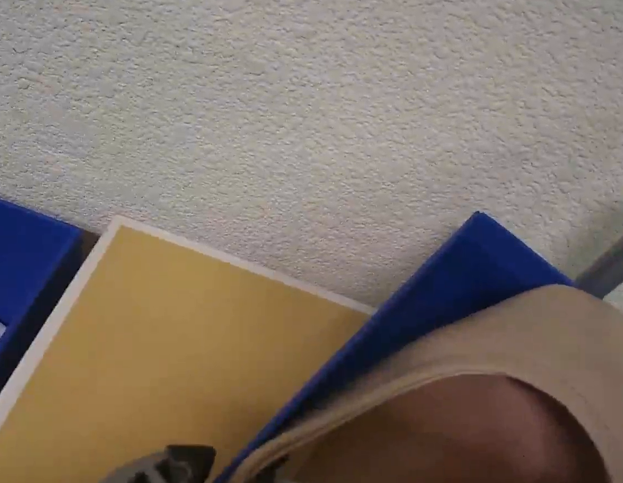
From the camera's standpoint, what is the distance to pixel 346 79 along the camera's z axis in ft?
0.720

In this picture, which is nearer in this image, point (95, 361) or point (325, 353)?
point (95, 361)

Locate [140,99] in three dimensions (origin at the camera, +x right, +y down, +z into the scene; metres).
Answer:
(-0.075, -0.065, 0.238)

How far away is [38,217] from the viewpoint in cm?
20.5

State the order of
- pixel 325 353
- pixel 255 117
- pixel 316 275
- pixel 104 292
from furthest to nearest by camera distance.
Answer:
pixel 316 275 → pixel 255 117 → pixel 325 353 → pixel 104 292

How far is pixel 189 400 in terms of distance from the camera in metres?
0.161

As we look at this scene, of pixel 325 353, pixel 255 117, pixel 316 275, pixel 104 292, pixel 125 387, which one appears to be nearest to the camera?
pixel 125 387

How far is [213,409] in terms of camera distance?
0.533ft

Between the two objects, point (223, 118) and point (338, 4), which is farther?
point (223, 118)

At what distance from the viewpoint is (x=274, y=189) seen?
0.852ft

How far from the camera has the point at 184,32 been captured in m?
0.215

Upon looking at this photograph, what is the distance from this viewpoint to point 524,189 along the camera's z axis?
23.9 cm

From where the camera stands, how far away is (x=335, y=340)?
0.202 meters

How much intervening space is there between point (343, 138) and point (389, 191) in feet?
0.107

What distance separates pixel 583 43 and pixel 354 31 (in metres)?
0.080

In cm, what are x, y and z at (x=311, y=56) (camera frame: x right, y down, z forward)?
(0.1, -7.2, 21.5)

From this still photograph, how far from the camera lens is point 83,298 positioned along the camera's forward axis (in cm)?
17.1

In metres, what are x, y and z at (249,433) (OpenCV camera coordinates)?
(-0.018, 0.059, 0.162)

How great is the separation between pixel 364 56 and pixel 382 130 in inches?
1.26

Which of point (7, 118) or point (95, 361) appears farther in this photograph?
point (7, 118)

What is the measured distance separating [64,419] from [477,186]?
0.616 feet

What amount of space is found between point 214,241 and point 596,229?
18.1 centimetres

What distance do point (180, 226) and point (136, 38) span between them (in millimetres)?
100
